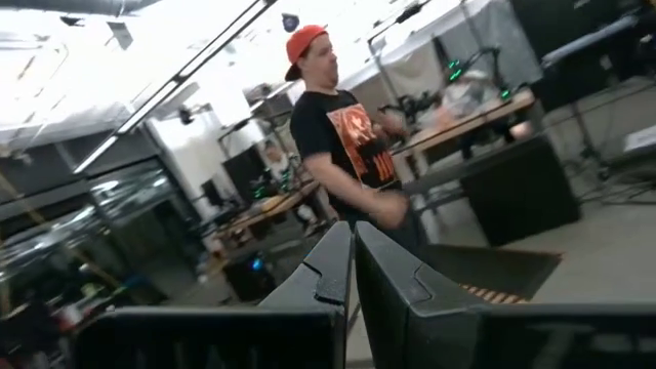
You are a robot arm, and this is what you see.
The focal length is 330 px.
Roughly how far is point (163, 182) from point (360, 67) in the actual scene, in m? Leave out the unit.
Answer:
3.85
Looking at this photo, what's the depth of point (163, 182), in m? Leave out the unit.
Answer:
5.79
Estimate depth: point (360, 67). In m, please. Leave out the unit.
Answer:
4.69
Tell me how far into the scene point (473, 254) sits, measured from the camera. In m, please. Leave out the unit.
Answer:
2.51
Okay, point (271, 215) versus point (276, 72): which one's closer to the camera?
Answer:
point (271, 215)
